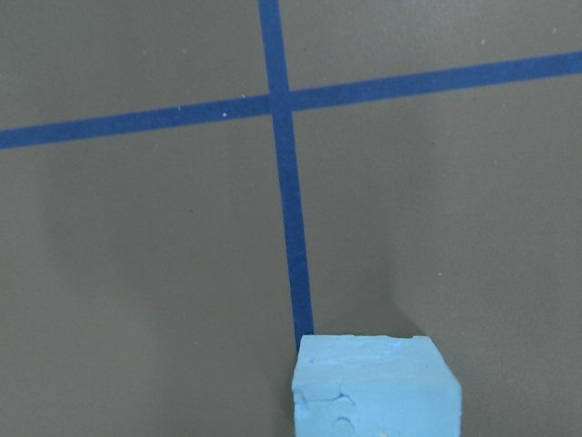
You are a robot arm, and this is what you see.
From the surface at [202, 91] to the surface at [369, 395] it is 6.3 in.
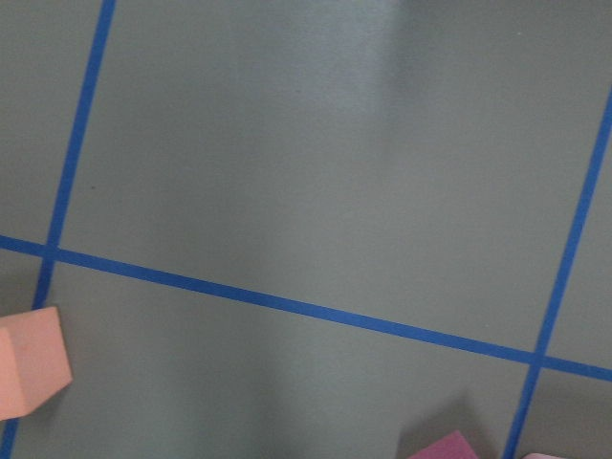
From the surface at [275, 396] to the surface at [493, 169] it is 9.9 in.
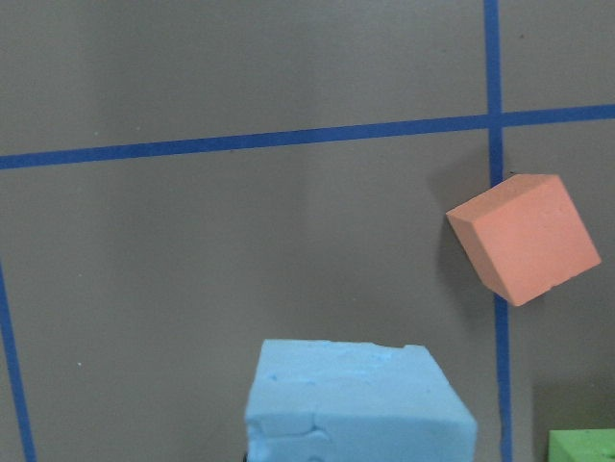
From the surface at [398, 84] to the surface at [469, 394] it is 9.6 in.
